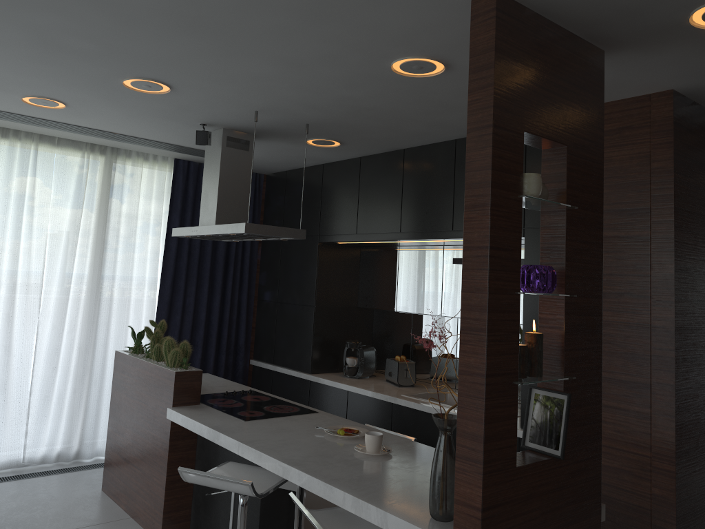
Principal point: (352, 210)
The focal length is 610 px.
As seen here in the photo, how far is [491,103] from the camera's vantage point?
2011 mm

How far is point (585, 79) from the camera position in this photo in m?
2.40

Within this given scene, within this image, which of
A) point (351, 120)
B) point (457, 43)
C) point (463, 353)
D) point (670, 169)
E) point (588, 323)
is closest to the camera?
point (463, 353)

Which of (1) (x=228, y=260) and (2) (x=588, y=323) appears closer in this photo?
(2) (x=588, y=323)

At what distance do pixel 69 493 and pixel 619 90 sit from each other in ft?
14.1

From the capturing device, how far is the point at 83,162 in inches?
195

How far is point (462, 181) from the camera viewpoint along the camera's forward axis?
405 cm

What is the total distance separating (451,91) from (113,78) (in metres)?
1.79

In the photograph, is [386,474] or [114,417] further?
[114,417]

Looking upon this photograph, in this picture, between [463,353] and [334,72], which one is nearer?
[463,353]

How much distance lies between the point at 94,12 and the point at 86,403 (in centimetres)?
363

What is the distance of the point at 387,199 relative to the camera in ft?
15.1

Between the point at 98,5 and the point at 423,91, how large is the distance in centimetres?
160

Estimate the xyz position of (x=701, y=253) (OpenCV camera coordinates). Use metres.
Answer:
(1.75, 0.22, 3.04)

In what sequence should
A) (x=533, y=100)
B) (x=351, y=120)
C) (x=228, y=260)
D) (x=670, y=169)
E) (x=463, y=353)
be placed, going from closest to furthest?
(x=463, y=353) < (x=533, y=100) < (x=670, y=169) < (x=351, y=120) < (x=228, y=260)

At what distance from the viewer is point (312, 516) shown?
7.13 feet

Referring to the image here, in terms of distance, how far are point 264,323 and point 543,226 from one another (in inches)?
152

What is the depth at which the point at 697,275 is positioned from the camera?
9.80 ft

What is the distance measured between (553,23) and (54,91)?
2.79 meters

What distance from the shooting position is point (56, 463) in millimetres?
4792

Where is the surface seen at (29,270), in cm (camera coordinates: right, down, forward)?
(-249, 46, 469)

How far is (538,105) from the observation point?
7.13 feet

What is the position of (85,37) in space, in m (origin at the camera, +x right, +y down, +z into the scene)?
(-1.18, -0.76, 2.68)
